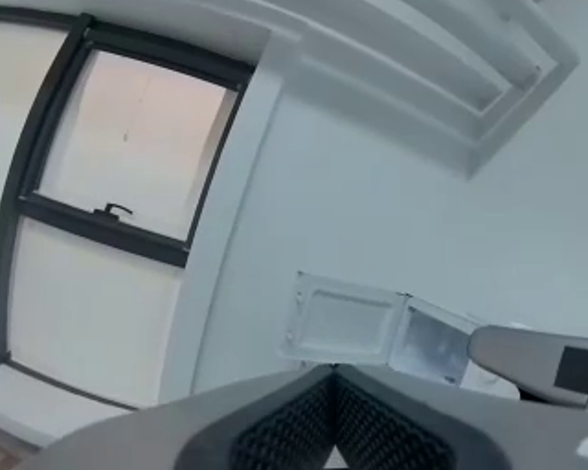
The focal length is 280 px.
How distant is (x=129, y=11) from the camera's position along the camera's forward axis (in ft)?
3.047

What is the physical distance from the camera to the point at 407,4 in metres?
0.781

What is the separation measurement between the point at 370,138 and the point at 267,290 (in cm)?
68.8

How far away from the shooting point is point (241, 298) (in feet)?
3.118

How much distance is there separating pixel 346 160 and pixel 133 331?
1148 millimetres

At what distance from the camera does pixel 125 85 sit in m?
1.094

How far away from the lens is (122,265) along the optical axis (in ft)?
3.668

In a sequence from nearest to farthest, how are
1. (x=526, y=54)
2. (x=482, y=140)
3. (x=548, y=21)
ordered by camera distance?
(x=548, y=21) → (x=526, y=54) → (x=482, y=140)

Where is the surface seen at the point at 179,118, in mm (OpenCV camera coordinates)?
(-508, -501, 1141)

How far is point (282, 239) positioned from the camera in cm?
96.6

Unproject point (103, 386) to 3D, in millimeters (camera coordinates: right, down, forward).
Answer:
(-915, 699, 1116)

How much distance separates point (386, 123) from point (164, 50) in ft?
3.383

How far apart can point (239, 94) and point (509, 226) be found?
1218mm

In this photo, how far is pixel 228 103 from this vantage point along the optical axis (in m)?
1.156

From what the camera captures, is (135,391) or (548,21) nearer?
(548,21)

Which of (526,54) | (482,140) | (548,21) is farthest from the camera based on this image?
(482,140)

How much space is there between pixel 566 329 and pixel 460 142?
89.5 cm

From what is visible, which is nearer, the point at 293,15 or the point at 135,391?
the point at 293,15

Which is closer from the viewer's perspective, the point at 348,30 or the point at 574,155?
the point at 574,155

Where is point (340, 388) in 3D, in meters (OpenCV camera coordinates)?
(0.017, 0.061, 0.100)

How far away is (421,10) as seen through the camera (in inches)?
29.96

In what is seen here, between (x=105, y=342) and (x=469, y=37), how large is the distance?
195.5 centimetres

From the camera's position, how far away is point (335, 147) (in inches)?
38.76
